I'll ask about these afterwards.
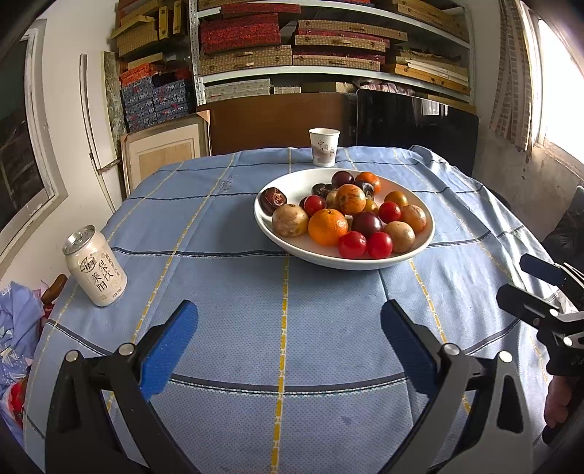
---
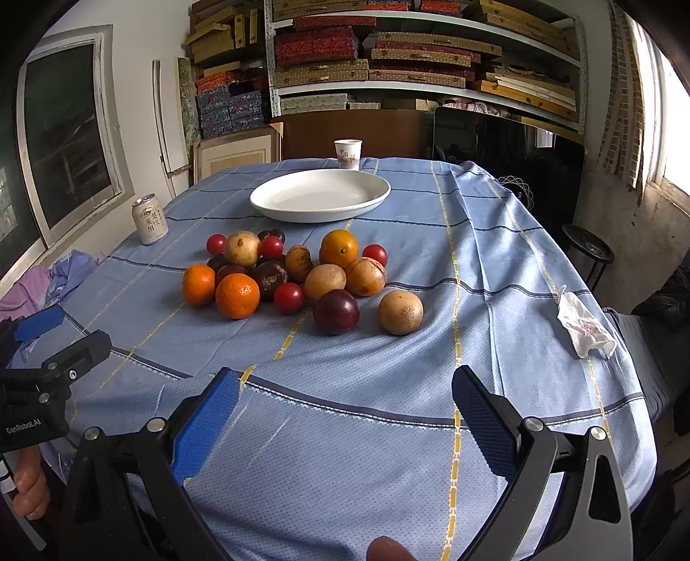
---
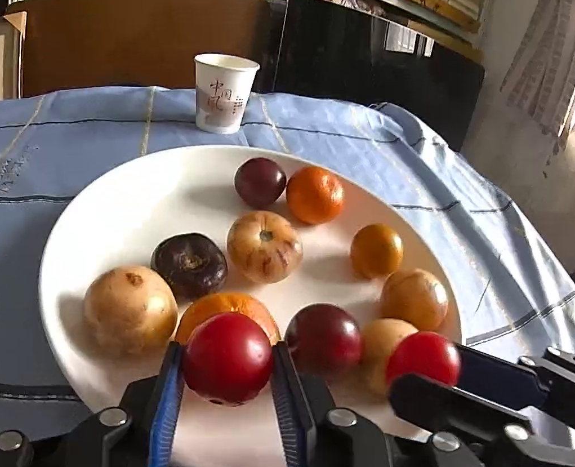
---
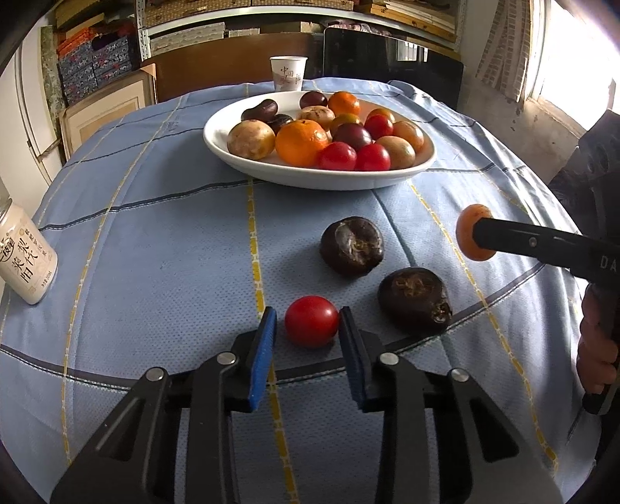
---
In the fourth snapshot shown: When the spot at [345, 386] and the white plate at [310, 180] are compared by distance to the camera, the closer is the spot at [345, 386].
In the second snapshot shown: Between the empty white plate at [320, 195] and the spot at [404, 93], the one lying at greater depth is the spot at [404, 93].
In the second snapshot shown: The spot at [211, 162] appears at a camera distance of 1408 millimetres.
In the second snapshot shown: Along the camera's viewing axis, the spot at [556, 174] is 1057 millimetres out.
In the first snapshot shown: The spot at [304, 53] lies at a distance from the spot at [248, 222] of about 1239 millimetres.
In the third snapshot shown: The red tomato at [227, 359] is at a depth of 100 millimetres.
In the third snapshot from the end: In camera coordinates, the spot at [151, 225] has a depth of 400 millimetres.
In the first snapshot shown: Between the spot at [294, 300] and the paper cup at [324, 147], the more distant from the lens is the paper cup at [324, 147].
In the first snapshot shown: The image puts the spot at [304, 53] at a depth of 965 millimetres.
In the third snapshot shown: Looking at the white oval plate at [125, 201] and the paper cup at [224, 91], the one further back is the paper cup.
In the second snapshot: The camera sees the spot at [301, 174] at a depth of 548 millimetres.
